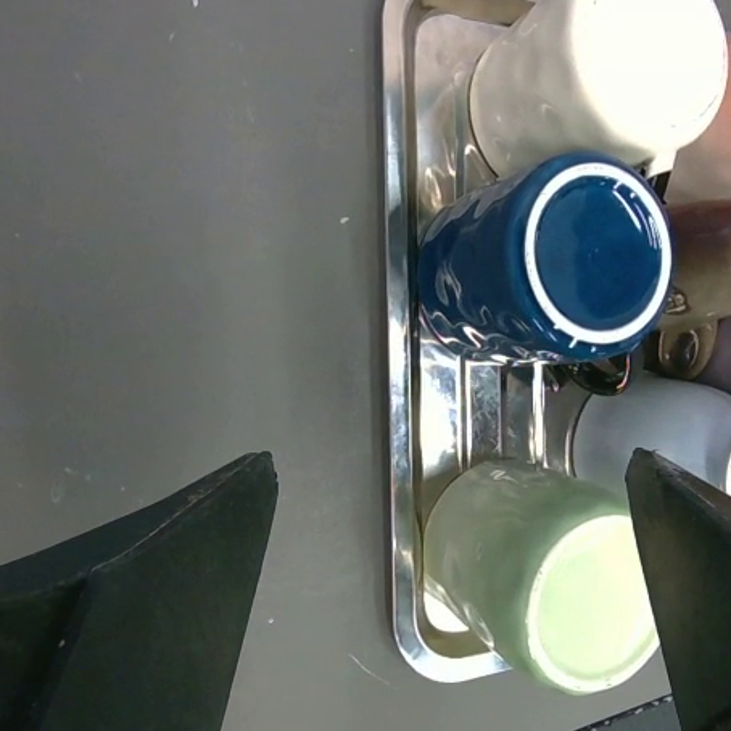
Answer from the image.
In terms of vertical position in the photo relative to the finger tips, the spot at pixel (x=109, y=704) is further down.
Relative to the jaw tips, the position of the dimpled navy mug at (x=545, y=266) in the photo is higher.
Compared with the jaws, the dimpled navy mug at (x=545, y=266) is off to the right.
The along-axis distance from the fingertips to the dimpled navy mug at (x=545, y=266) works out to 4.2in.
